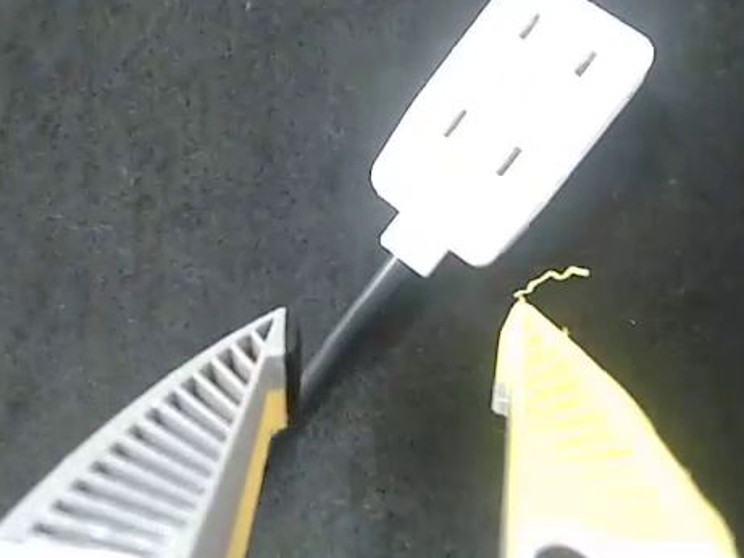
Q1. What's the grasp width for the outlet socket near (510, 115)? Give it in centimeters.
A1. about 3.0 cm

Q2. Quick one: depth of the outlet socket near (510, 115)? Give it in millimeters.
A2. about 128 mm

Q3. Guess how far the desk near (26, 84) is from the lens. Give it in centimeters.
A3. about 17.2 cm

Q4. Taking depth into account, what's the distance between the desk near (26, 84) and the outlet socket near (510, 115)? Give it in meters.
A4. about 0.112 m

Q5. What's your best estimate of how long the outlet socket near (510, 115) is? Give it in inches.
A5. about 2.2 in

